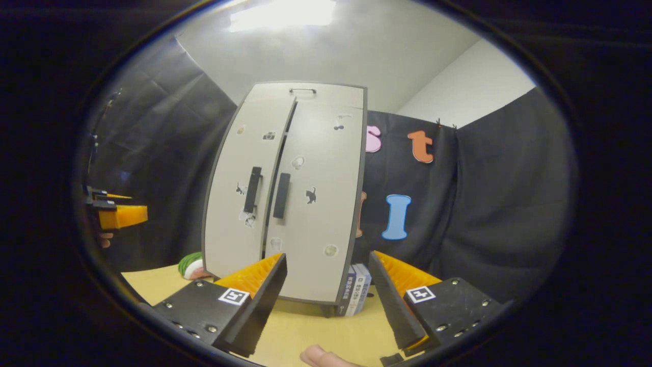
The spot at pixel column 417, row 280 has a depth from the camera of 8.5 cm.
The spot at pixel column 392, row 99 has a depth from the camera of 207.4 cm.
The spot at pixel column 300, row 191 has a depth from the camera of 50.4 cm.
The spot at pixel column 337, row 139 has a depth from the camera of 54.0 cm.
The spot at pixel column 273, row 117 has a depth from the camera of 52.8 cm.
